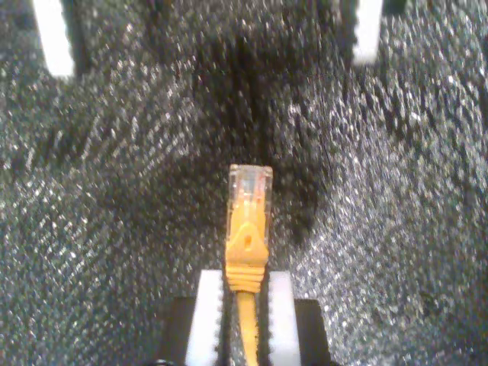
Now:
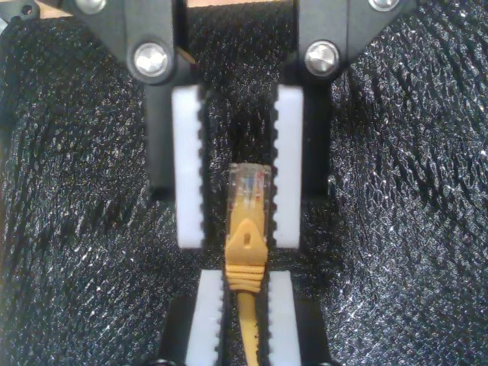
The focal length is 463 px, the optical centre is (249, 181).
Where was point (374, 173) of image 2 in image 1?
[340, 102]
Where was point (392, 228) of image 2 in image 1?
[356, 159]
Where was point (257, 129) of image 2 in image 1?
[216, 54]
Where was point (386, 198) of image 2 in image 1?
[351, 129]
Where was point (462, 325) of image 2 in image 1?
[422, 254]
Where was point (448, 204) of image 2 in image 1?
[413, 134]
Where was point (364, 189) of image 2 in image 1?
[330, 120]
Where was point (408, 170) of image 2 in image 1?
[374, 98]
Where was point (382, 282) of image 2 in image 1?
[344, 214]
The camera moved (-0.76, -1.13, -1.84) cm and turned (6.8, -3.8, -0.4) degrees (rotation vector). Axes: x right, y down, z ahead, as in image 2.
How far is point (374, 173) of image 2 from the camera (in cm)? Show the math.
In image 1: (340, 102)
Lens distortion: small
Corrected for the turn = (340, 102) rotated by (-6.8, 3.8, 0.4) degrees = (371, 158)
Parallax in y = 158 - 173 = -15 px
Pixels from centre = 158 - 181 = -23 px
Depth = (focal length × move down - pixels from centre × move ahead) / parallax = (463 × (-1.13) - (-23) × (-1.84)) / (-15) = (-523.19 - 42.32) / (-15) = -565.51 / (-15) = 37.7 cm
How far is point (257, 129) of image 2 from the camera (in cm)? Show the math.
In image 1: (216, 54)
Lens distortion: small
Corrected for the turn = (216, 54) rotated by (-6.8, 3.8, 0.4) degrees = (248, 112)
Parallax in y = 112 - 129 = -17 px
Pixels from centre = 112 - 181 = -69 px
Depth = (focal length × move down - pixels from centre × move ahead) / parallax = (463 × (-1.13) - (-69) × (-1.84)) / (-17) = (-523.19 - 126.96) / (-17) = -650.15 / (-17) = 38.2 cm
